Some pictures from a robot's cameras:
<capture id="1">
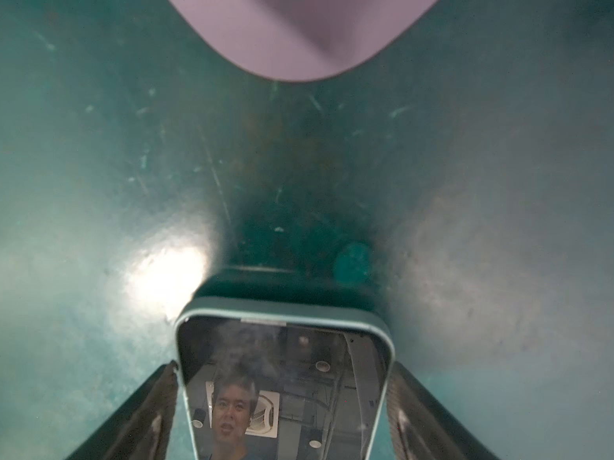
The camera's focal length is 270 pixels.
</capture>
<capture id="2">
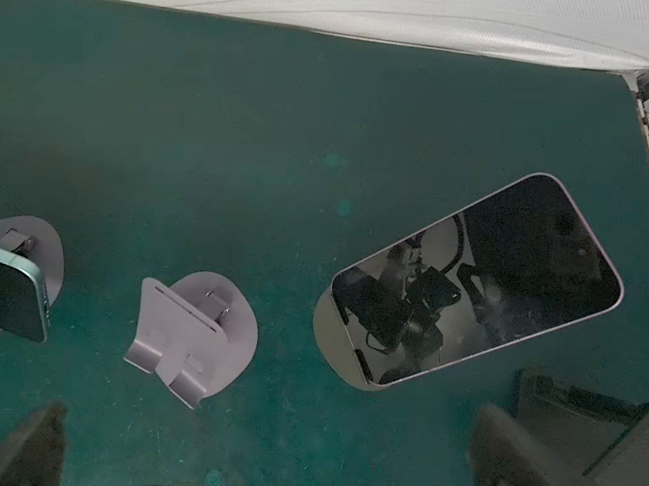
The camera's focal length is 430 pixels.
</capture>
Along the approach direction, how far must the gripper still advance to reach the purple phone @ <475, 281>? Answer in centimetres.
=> 12.9
